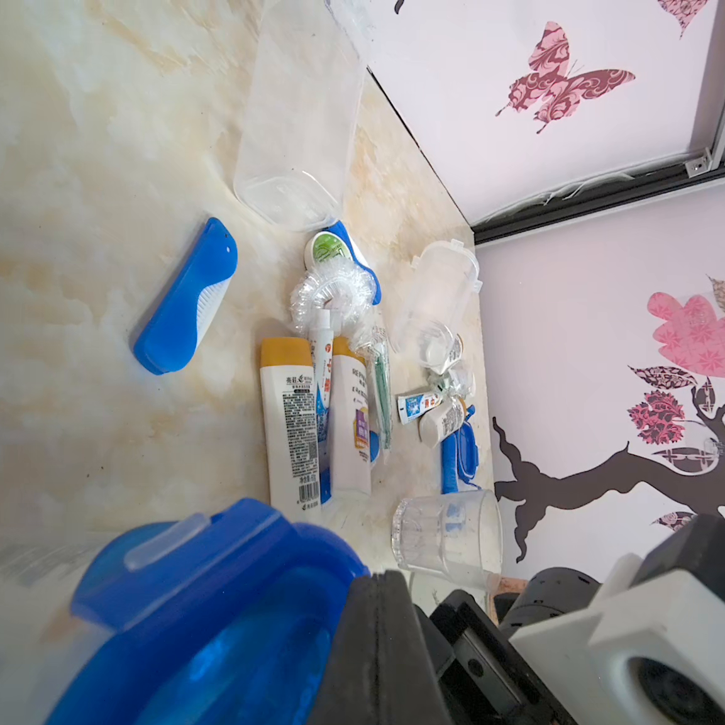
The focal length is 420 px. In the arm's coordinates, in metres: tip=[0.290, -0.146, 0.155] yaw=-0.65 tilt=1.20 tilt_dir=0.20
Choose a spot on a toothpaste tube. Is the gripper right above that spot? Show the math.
Toothpaste tube: at (414, 404)
Going straight down, the gripper lands at: (50, 560)
Offset right in the picture ≈ 0.336 m
Offset up in the picture ≈ 0.120 m
Picture right, in the arm's axes = (cos(yaw), sin(yaw)) = (cos(-0.65), sin(-0.65)) = (0.796, -0.605)
Picture up, in the arm's axes = (-sin(yaw), cos(yaw)) = (0.605, 0.796)
Move = offset right × picture right + offset up × picture up = 0.336 × (0.796, -0.605) + 0.120 × (0.605, 0.796) = (0.340, -0.108) m
New position = tip + move = (0.290, -0.146) + (0.340, -0.108) = (0.630, -0.254) m
Distance to move = √(0.340² + (-0.108)²) = 0.357 m
Lined up (within 0.02 m)? 0.357 ≥ 0.02, so no
